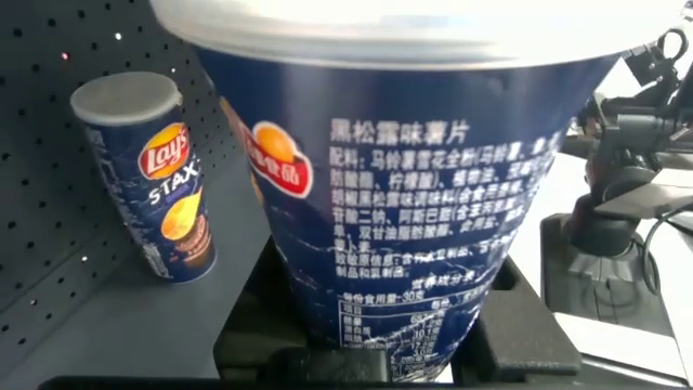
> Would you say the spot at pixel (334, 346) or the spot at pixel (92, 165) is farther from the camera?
the spot at pixel (92, 165)
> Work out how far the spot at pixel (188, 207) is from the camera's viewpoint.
around 32.9 cm
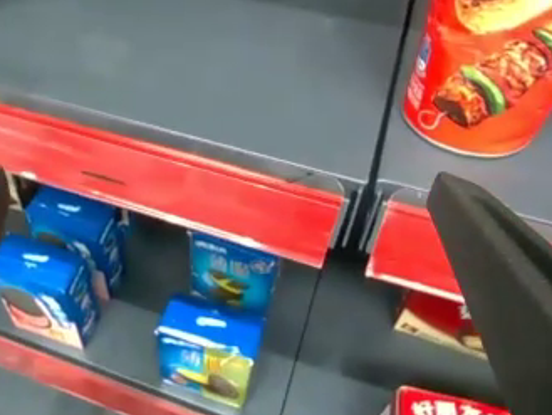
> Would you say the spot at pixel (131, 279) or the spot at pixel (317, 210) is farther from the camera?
the spot at pixel (131, 279)
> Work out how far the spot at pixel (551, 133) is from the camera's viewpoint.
around 31.5 cm
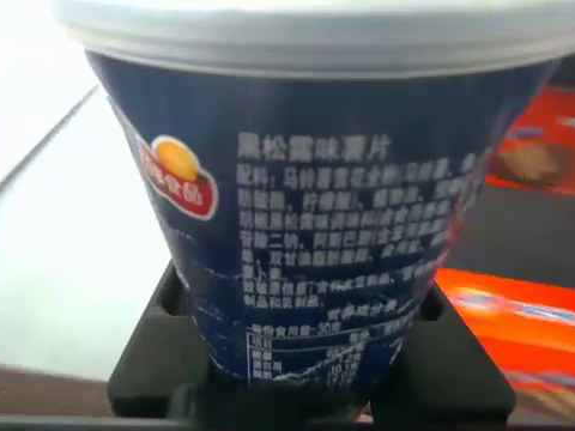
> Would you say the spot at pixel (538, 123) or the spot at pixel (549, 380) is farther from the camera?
the spot at pixel (538, 123)
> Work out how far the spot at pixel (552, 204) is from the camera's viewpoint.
around 41.0 cm
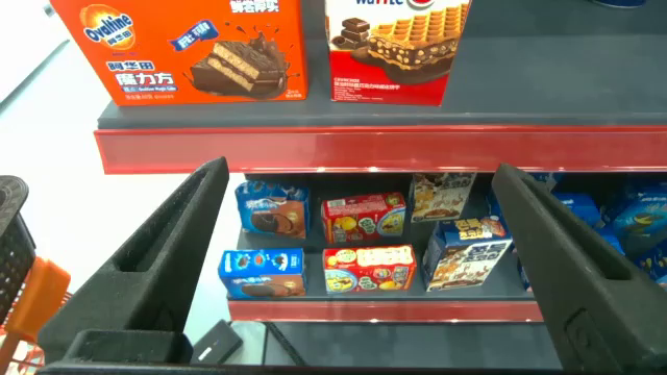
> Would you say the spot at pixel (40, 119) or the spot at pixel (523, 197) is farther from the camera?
the spot at pixel (40, 119)
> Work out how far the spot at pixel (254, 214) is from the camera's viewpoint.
around 61.3 cm
